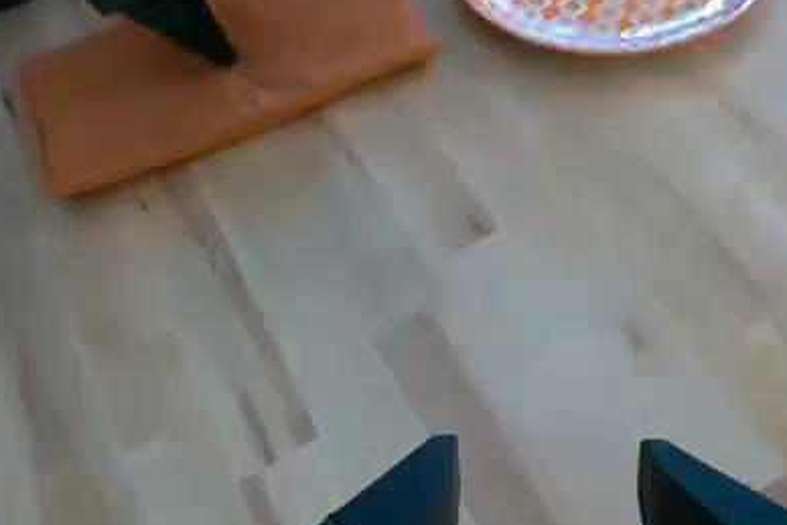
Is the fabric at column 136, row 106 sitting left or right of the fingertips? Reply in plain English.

Confirmed: left.

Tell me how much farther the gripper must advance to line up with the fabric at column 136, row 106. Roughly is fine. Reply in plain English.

Estimated 32 cm.

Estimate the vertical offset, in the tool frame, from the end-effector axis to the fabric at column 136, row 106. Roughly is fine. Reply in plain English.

Around 6 cm up, I think.

